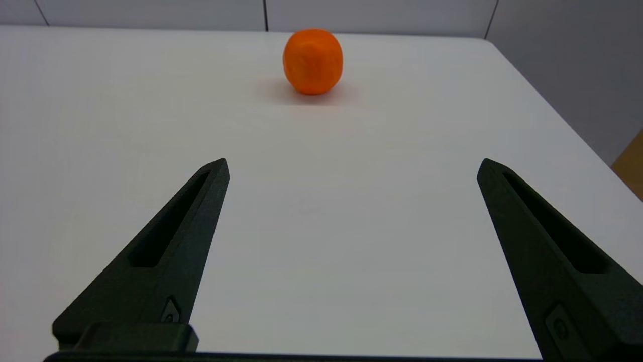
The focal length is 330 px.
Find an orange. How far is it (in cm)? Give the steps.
Pixel: (312, 62)
Opposite edges: (283, 62), (343, 62)
Apparent size = 343 - 283 = 60 px
Real size: about 7.1 cm
Distance from the camera = focal length * real size / apparent size = 330 * 7.1 / 60 = 39.0 cm
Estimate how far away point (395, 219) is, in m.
0.27
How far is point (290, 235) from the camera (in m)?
0.25
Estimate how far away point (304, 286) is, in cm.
21.8
